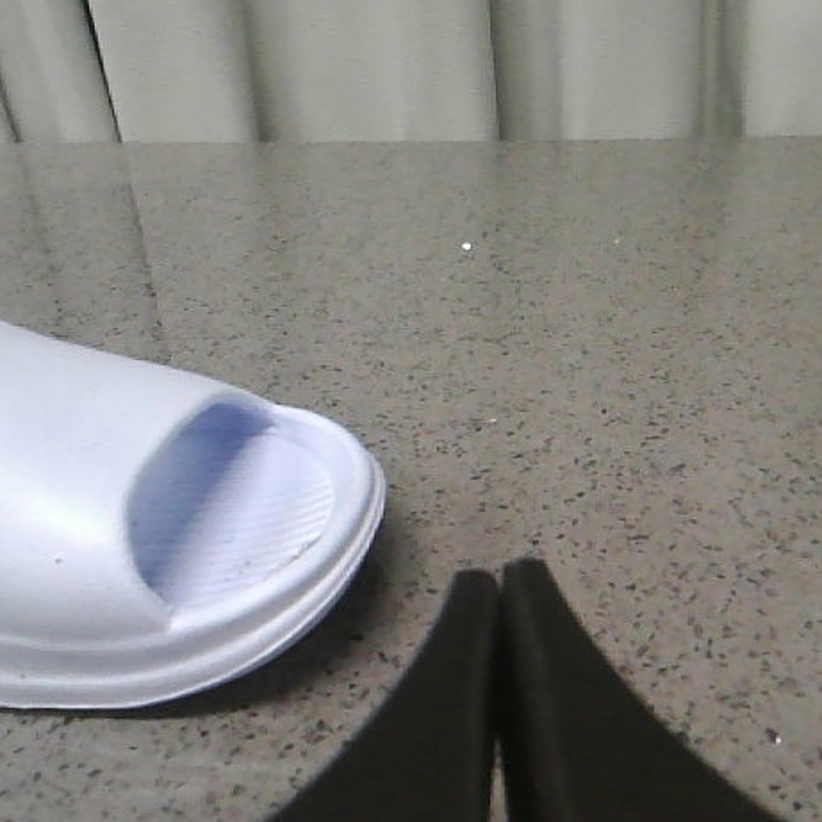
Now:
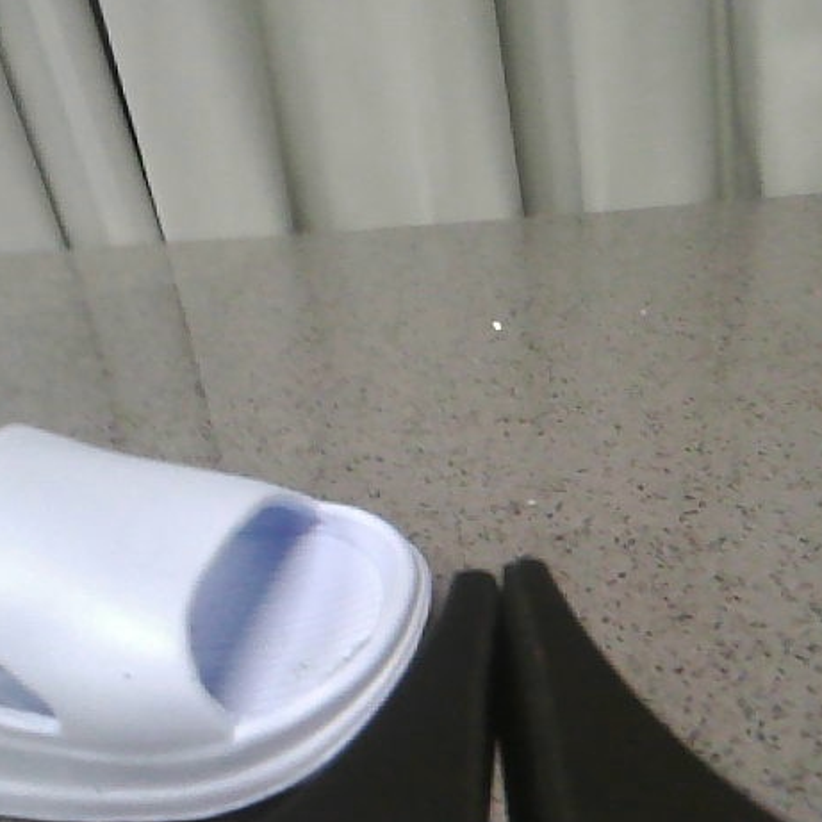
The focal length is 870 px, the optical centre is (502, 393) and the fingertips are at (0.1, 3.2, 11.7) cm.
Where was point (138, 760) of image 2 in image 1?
[67, 647]
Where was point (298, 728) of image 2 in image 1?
[240, 622]
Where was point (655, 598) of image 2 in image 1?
[612, 517]
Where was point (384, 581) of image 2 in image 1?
[337, 485]
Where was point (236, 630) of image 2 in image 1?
[178, 525]
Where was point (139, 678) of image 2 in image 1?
[71, 564]
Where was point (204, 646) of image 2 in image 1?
[143, 540]
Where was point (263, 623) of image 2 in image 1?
[207, 519]
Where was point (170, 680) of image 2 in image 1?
[104, 568]
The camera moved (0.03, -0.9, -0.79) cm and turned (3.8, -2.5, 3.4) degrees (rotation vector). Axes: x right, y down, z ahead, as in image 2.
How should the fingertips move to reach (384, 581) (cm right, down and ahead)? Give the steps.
In image 1: (337, 485)
Lens distortion: small
Without the rotation = (337, 485) rotated by (-3.8, 2.5, -3.4) degrees = (382, 552)
Disparity in y = 552 - 581 = -29 px
Pixels from centre = 552 - 393 = 159 px
Depth = (focal length × move down - pixels from centre × move ahead) / disparity = (870 × (-0.9) - 159 × (-0.79)) / (-29) = (-783 - (-125.61)) / (-29) = -657.39 / (-29) = 22.7 cm
Right of the camera = (x - centre x) × depth / focal length = (384 - 502) × 22.7 / 870 = -3.1 cm
Down from the camera = (y - centre y) × depth / focal length = (581 - 393) × 22.7 / 870 = 4.9 cm
From the fingertips = (right, down, depth) - fingertips = (-3.1, 4.9, 22.7) - (0.1, 3.2, 11.7) = (-3.2, 1.7, 11.0) cm
Would the fingertips close on that exact spot? no
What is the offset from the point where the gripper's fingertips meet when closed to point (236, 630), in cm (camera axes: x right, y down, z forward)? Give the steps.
In image 1: (178, 525)
Lens distortion: small
Without the rotation = (178, 525) rotated by (-3.8, 2.5, -3.4) degrees = (227, 600)
Disparity in y = 600 - 630 = -30 px
Pixels from centre = 600 - 393 = 207 px
Depth = (focal length × move down - pixels from centre × move ahead) / disparity = (870 × (-0.9) - 207 × (-0.79)) / (-30) = (-783 - (-163.53)) / (-30) = -619.47 / (-30) = 20.6 cm
Right of the camera = (x - centre x) × depth / focal length = (236 - 502) × 20.6 / 870 = -6.3 cm
Down from the camera = (y - centre y) × depth / focal length = (630 - 393) × 20.6 / 870 = 5.6 cm
From the fingertips = (right, down, depth) - fingertips = (-6.3, 5.6, 20.6) - (0.1, 3.2, 11.7) = (-6.4, 2.4, 8.9) cm
Would the fingertips close on that exact spot? no
